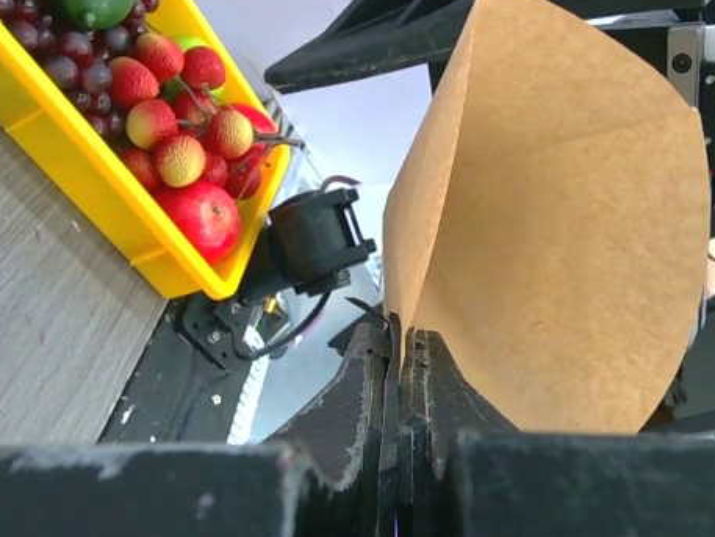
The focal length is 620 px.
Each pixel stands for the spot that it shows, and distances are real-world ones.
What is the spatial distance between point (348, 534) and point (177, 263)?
456 mm

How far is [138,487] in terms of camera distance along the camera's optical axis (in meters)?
0.033

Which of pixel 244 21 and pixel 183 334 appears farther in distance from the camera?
pixel 244 21

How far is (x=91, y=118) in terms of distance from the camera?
1.472ft

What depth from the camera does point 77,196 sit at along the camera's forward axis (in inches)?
18.12

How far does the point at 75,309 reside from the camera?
0.442 m

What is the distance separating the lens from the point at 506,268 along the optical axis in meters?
0.150

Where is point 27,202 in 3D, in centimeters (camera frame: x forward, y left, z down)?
(43.5, 22.3, -4.5)

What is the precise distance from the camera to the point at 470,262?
0.151 metres

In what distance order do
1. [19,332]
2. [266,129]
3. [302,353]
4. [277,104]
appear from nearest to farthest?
[19,332] → [266,129] → [302,353] → [277,104]

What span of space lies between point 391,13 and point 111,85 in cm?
33.6

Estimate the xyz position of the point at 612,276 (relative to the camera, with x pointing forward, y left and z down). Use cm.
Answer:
(14.3, -6.1, 0.2)

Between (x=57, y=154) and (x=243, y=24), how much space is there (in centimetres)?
38.7

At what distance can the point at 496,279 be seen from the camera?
15.1cm

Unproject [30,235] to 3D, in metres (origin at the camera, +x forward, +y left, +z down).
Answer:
(0.430, 0.218, -0.022)

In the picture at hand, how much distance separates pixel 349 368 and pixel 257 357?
1.637 ft

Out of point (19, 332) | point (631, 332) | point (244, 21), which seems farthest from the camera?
point (244, 21)

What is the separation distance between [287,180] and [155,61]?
302 mm

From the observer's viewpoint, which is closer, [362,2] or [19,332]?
[362,2]

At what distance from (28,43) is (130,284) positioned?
0.182m

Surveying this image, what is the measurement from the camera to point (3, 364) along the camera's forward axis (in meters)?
0.385

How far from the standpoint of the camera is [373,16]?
19.4cm

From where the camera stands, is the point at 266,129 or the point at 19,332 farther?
the point at 266,129
